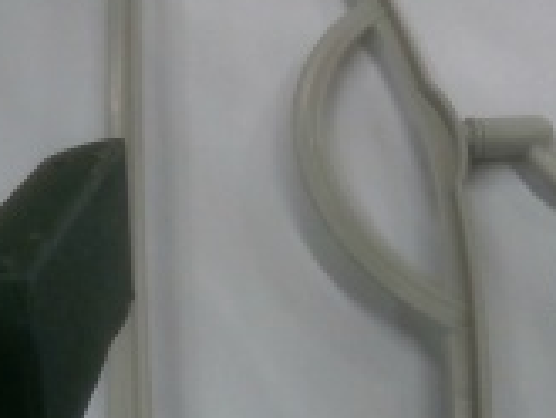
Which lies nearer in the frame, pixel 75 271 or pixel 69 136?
pixel 75 271

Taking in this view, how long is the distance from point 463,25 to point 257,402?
0.500 ft

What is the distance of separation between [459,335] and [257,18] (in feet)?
0.436

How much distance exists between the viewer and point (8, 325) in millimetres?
70

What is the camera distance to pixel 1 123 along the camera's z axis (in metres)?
0.243

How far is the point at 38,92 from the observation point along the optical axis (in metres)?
0.249

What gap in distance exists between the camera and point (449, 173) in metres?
0.228

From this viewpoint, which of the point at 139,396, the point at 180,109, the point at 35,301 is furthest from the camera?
the point at 180,109

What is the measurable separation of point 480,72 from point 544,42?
0.029 m

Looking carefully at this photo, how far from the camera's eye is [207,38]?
0.851 ft

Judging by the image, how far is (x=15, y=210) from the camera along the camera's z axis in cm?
8.3

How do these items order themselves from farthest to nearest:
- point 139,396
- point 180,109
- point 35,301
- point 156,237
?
point 180,109 > point 156,237 > point 139,396 > point 35,301

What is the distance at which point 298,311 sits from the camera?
0.213 meters

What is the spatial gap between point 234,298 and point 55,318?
0.458 ft

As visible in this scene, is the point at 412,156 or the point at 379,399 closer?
the point at 379,399

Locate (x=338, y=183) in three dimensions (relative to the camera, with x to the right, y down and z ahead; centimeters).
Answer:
(1.9, -0.8, 22.6)

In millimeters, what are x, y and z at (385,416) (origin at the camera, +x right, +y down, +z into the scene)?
(29, 54, 199)

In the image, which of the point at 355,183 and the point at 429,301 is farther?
the point at 355,183

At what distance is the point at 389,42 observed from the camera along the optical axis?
0.256m

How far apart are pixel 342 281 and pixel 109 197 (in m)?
0.132

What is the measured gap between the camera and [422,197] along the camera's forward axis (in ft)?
0.754

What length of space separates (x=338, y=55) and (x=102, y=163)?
166mm

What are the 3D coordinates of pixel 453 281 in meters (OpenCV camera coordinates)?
(0.051, 0.020, 0.214)
